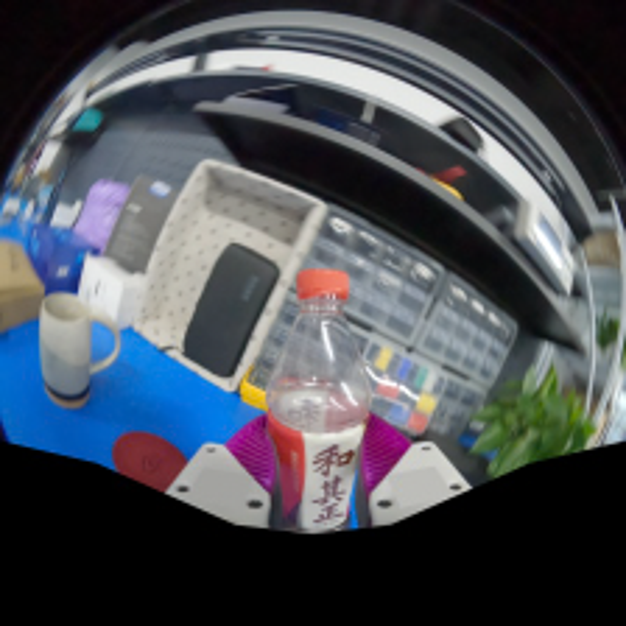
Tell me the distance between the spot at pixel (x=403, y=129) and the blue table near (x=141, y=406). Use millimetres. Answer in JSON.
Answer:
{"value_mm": 714}
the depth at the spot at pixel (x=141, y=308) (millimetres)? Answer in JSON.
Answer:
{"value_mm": 373}
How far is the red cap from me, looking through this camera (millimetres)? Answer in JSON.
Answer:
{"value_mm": 114}
